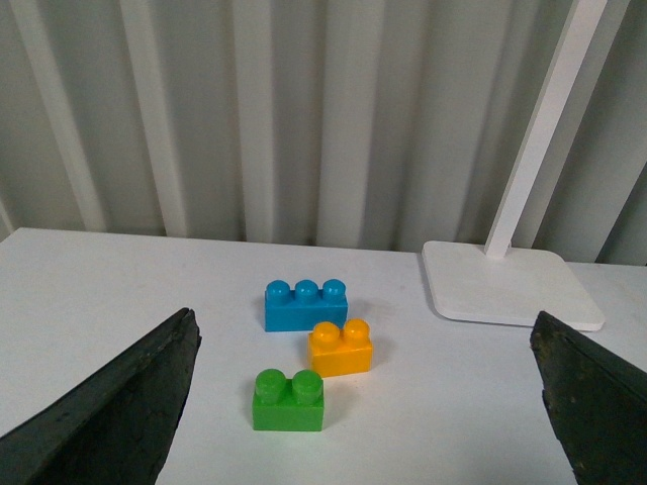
Work out whether, in its camera frame, the gripper shifts up or down to point straight at the yellow block seen at (338,353).

down

What's the remaining forward stroke to the yellow block seen at (338,353) (cm)? Digits only.

22.6

